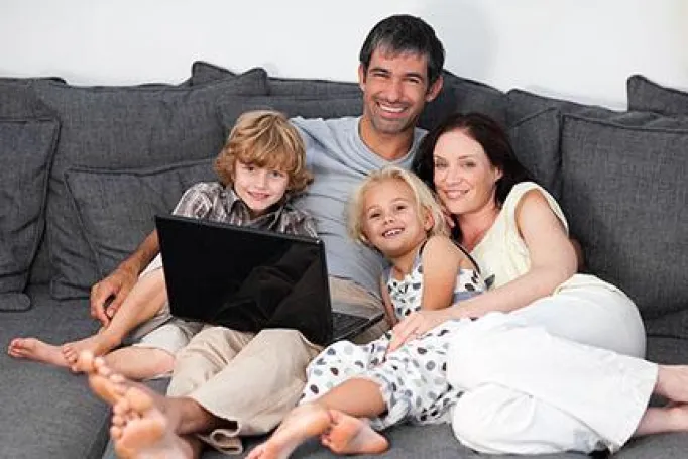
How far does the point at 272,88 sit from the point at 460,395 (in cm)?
117

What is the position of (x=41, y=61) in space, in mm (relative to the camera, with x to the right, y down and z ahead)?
(-803, -448, 3320)

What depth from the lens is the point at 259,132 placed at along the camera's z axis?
2652 mm

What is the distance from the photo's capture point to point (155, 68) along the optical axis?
330 centimetres

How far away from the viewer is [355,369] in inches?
88.8

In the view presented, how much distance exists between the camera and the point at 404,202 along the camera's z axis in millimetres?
2615

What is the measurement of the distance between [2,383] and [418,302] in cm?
84

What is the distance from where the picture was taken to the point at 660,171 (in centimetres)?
268

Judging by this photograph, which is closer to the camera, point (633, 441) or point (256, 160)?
point (633, 441)

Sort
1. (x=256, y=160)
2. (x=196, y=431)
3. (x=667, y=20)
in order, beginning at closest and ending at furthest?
(x=196, y=431), (x=256, y=160), (x=667, y=20)

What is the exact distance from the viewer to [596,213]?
272 cm

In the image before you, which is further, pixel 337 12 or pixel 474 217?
pixel 337 12

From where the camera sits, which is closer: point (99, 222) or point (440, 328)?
point (440, 328)

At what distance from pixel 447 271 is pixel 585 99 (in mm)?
913

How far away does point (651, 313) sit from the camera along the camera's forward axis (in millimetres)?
2715

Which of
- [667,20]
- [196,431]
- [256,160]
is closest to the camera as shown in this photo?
[196,431]

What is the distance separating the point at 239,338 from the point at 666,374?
81cm

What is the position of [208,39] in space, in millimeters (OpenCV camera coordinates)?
(-356, -498, 3279)

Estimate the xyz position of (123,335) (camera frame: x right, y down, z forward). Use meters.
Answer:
(-0.45, 0.22, 2.55)

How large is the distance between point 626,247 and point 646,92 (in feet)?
1.57

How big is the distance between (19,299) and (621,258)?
134 cm

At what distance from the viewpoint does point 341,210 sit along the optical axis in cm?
278

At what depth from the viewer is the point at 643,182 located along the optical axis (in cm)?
268
